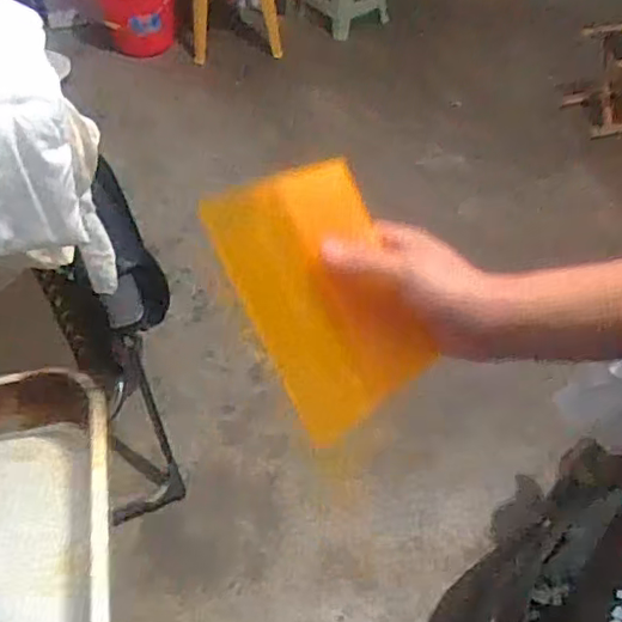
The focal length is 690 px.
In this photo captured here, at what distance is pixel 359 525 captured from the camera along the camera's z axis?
65.99 inches

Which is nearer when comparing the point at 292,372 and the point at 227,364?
the point at 292,372

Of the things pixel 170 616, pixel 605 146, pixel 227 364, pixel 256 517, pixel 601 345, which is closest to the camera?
pixel 601 345

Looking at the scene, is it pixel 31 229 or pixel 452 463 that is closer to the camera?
pixel 31 229

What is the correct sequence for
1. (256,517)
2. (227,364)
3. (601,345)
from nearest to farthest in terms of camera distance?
(601,345) → (256,517) → (227,364)

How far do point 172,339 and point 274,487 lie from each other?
51.2 cm

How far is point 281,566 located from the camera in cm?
159.4

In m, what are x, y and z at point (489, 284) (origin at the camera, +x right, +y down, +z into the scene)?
(0.128, -0.019, 0.492)

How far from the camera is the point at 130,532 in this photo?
156.5 centimetres

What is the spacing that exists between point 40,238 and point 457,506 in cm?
119.3

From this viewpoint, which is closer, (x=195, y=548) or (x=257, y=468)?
(x=195, y=548)

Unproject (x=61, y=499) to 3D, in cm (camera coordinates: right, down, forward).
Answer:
(-15.4, 11.6, 43.6)

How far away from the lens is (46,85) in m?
0.817

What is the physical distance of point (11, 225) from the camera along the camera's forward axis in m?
0.852

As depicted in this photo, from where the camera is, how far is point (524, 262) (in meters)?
2.774

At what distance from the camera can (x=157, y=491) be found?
1.657 m

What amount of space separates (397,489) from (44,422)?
1360mm

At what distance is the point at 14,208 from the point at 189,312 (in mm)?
1206

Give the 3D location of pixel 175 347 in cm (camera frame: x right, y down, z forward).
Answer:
(-37.5, 10.0, 193.1)

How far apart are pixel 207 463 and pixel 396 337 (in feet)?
4.335

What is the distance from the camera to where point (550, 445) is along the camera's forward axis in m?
1.645

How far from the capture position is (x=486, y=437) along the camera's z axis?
169.9 centimetres

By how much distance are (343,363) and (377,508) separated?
1.279 meters
